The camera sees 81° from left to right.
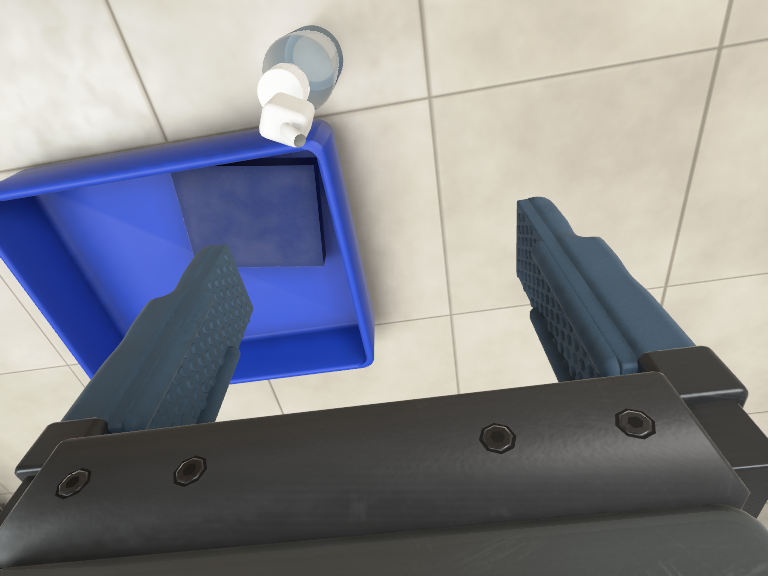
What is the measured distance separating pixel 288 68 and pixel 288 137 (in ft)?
0.31

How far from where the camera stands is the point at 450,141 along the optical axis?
1.675ft

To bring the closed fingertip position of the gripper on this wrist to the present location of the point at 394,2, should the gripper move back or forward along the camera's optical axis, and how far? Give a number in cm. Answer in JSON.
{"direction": "forward", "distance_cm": 28.3}

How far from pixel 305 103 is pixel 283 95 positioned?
0.044 ft

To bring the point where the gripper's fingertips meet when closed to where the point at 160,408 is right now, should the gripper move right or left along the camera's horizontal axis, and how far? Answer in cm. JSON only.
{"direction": "left", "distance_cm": 4.7}

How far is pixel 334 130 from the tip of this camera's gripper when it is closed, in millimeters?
391

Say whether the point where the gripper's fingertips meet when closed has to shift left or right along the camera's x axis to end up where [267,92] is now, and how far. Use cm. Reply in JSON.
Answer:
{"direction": "left", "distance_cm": 7.6}

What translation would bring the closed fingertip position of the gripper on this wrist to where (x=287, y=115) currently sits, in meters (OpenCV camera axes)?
(-0.050, -0.085, 0.093)

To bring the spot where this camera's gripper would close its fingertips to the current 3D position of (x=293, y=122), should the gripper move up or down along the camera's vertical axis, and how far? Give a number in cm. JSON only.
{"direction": "up", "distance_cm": 8.1}

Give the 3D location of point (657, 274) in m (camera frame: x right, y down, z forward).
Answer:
(0.375, -0.019, 0.613)

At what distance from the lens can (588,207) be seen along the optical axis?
1.828 ft

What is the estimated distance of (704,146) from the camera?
51.6 centimetres

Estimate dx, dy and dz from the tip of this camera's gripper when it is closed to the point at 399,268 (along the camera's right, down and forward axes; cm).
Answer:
(2.4, -1.6, 45.2)

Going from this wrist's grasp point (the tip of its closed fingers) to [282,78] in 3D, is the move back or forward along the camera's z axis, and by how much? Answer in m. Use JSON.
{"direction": "forward", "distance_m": 0.146}

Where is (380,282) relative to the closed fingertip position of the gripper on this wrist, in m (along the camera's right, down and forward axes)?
(-0.002, 0.003, 0.464)

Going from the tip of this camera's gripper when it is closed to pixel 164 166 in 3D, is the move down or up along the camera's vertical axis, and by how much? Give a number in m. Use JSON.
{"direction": "up", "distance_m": 0.108}

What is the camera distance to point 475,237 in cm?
57.9

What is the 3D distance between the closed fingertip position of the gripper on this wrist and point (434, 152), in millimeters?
398

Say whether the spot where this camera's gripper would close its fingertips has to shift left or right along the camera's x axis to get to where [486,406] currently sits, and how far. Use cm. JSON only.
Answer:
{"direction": "right", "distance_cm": 1.8}
